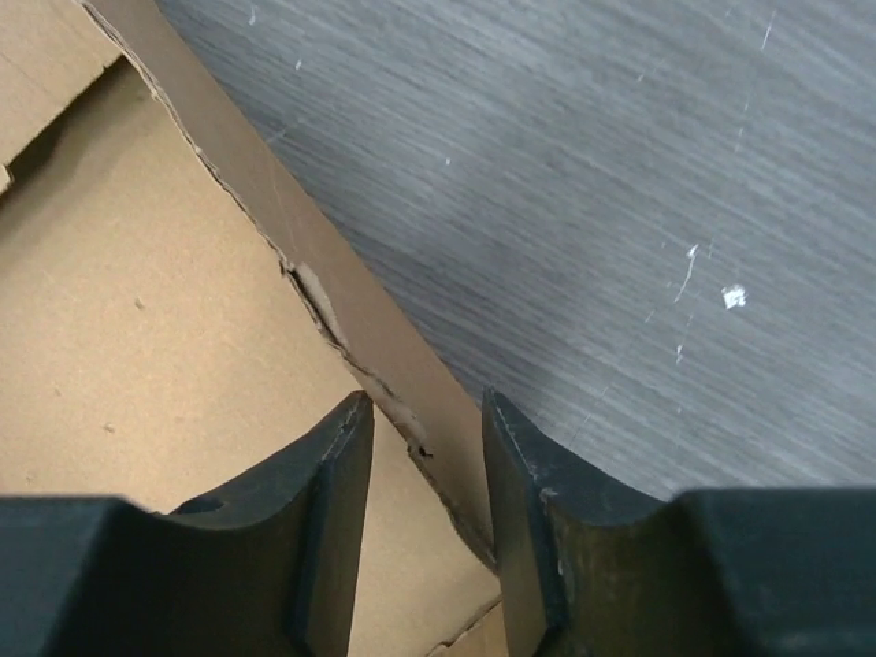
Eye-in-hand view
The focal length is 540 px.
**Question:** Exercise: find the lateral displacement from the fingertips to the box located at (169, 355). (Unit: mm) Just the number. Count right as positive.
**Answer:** -89

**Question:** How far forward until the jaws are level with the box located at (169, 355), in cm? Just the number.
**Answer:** 3.2

